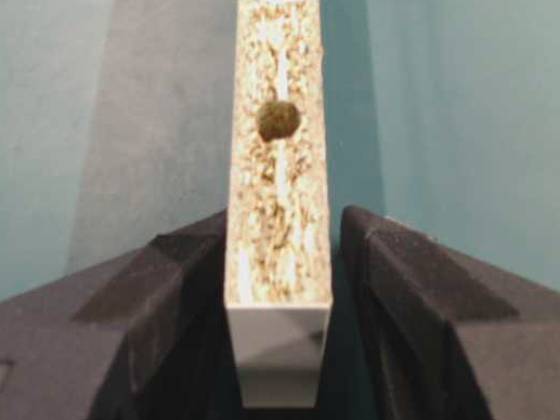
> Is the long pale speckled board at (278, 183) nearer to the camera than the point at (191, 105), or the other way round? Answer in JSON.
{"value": "long pale speckled board at (278, 183)"}
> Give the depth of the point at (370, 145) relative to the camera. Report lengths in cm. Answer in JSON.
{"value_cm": 15.9}
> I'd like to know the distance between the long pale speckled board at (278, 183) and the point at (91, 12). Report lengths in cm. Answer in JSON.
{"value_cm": 9.1}
